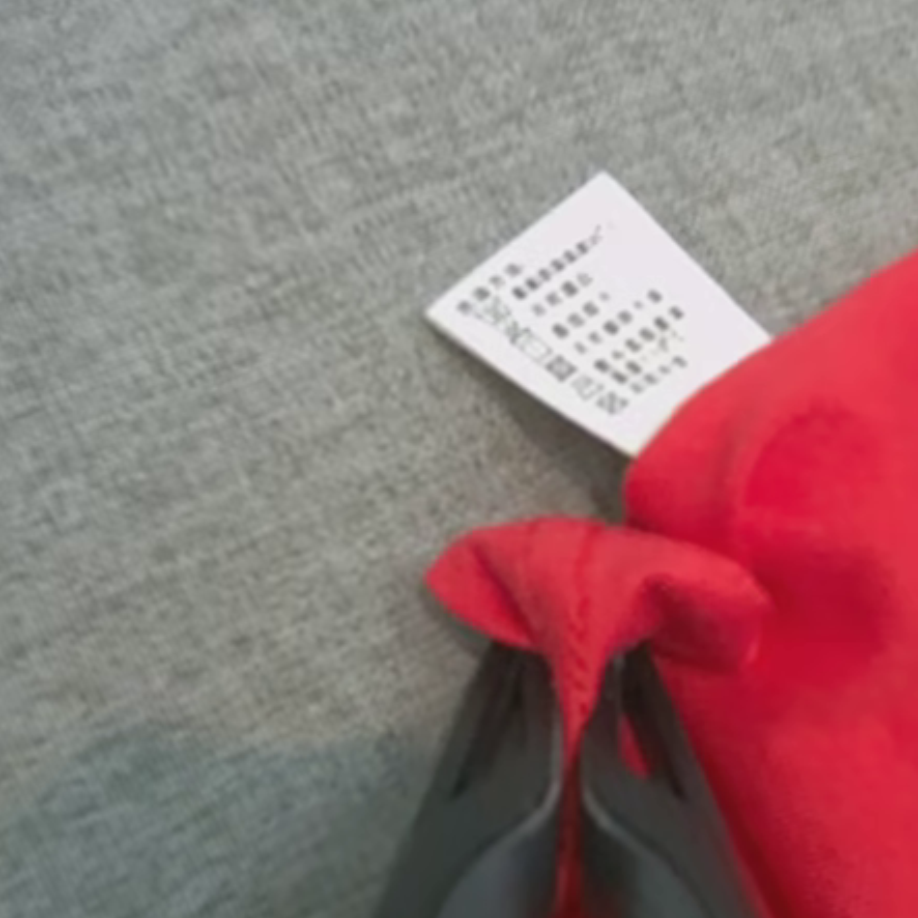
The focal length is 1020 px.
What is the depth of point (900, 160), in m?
0.116
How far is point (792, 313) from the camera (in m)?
0.108
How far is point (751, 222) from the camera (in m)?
0.110
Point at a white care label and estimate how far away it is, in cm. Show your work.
Pixel: (597, 311)
Edge pixels: (513, 241), (677, 408)
Size in the image = sqrt((677 - 513)^2 + (408 - 241)^2) = 234 px
Real size: about 2.4 cm
Distance from the camera = focal length * real size / size in the image = 1020 * 2.4 / 234 = 10.5 cm
